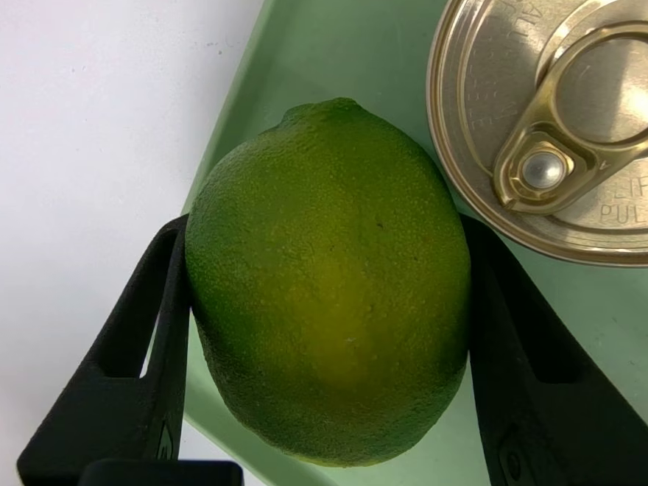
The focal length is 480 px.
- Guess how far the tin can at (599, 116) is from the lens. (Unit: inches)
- 3.2 inches
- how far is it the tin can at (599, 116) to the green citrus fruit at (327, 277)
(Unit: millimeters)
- 55 millimeters
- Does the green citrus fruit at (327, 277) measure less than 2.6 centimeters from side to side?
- no
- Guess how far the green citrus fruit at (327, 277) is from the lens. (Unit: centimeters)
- 8.6 centimeters
